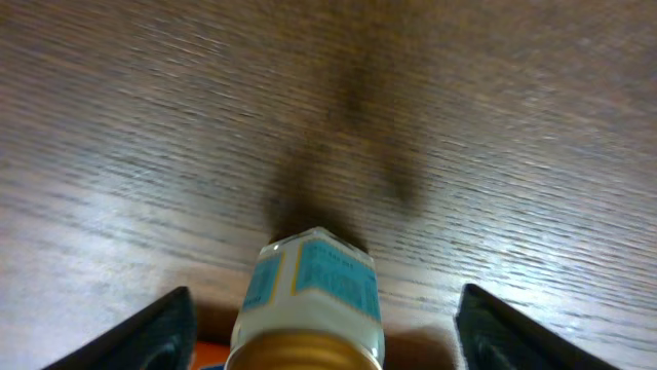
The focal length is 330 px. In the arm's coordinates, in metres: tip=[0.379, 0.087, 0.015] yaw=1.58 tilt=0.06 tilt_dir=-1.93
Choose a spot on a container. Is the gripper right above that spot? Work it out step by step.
Container: pixel (309, 318)
Spot straight below the gripper: (332, 251)
Gap right in the picture: about -0.003 m
Gap up in the picture: about 0.010 m (as if seen from straight overhead; perspective puts the point's pixel below the landing spot)
Picture right, in the arm's axes = (cos(yaw), sin(yaw)) = (cos(1.58), sin(1.58)) = (-0.009, 1.000)
Picture up, in the arm's axes = (-sin(yaw), cos(yaw)) = (-1.000, -0.009)
Move = gap right * picture right + gap up * picture up = -0.003 * (-0.009, 1.000) + 0.010 * (-1.000, -0.009) = (-0.010, -0.003) m
Goal = tip + move = (0.379, 0.087) + (-0.010, -0.003) = (0.369, 0.084) m
Distance to move = sqrt((-0.010)^2 + (-0.003)^2) = 0.010 m
Lined up (within 0.02 m)? 0.010 < 0.02, so yes
